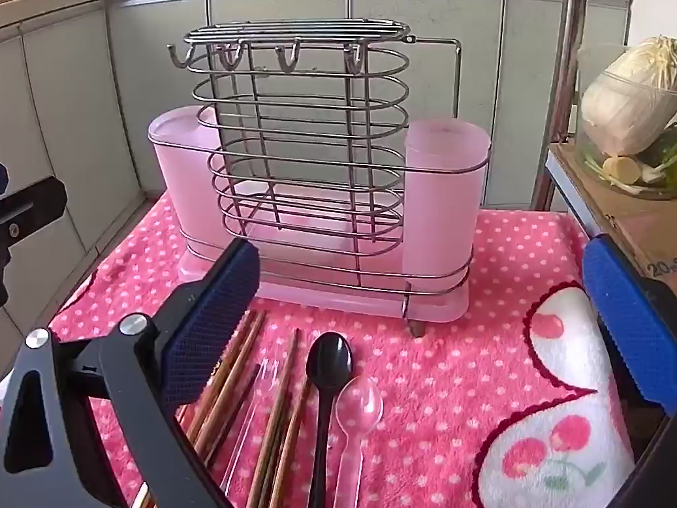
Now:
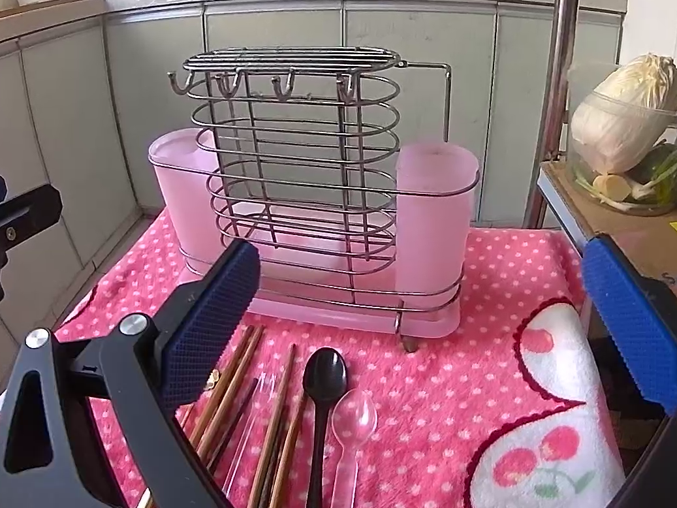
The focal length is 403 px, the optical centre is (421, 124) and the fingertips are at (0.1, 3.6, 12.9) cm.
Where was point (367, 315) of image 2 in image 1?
[373, 298]
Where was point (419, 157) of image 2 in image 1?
[428, 134]
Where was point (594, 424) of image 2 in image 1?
[605, 414]
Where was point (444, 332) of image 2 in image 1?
[452, 317]
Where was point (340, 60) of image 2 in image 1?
[347, 30]
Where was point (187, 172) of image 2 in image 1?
[187, 150]
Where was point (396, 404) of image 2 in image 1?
[402, 392]
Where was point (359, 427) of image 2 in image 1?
[364, 416]
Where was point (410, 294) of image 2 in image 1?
[417, 276]
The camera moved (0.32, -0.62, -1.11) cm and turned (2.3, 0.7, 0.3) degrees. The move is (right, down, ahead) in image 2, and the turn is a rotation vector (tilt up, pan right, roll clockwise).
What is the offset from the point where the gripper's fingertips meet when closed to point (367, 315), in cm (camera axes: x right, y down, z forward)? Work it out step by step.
Match in image 1: (373, 298)
Lens distortion: too large to triangulate
Depth by eye ≈ 30.8 cm
Right of the camera ≈ -4.5 cm
Down from the camera ≈ 15.9 cm
Offset = (right, down, depth) − fingertips = (-4.5, 15.9, 30.8) − (0.1, 3.6, 12.9) = (-4.6, 12.3, 17.9) cm
Between the fingers? no
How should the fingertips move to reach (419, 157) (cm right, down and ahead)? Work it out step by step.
Match in image 1: (428, 134)
Lens distortion: small
Corrected for the turn = (428, 134) rotated by (-2.3, -0.7, -0.3) degrees = (423, 150)
Shift in y = 150 − 157 = -7 px, too small to triangulate
Depth by eye ≈ 28.9 cm
Right of the camera = (x − centre x) × depth ÷ focal length = (419 − 421) × 28.9 ÷ 403 = -0.1 cm
Down from the camera = (y − centre y) × depth ÷ focal length = (157 − 124) × 28.9 ÷ 403 = 2.4 cm
Offset = (right, down, depth) − fingertips = (-0.1, 2.4, 28.9) − (0.1, 3.6, 12.9) = (-0.2, -1.2, 16.0) cm
Between the fingers? no
